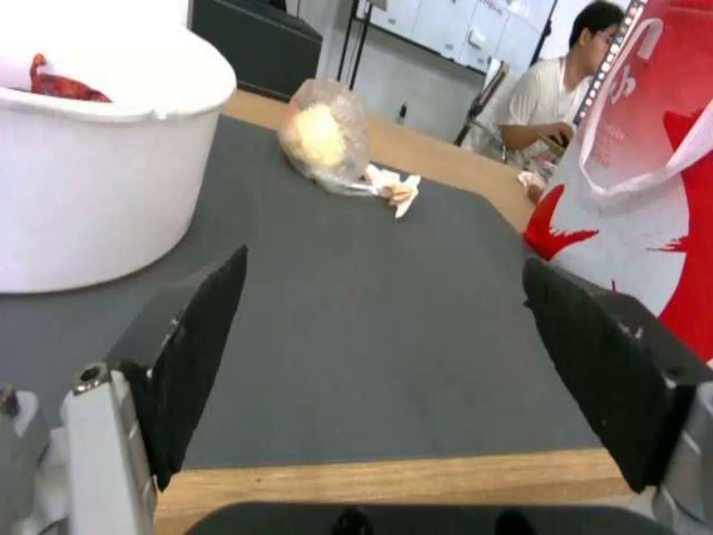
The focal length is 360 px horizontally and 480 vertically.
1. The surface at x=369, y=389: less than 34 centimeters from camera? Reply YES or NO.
YES
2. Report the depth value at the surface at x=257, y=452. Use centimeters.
That's 18.2 centimeters.
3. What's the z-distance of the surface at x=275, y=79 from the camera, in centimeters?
About 58.1 centimeters.
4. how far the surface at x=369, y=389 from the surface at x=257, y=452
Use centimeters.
Estimated: 8.0 centimeters.
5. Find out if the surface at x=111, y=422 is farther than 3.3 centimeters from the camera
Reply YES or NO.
YES
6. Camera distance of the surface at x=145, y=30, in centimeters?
About 29.2 centimeters from the camera.
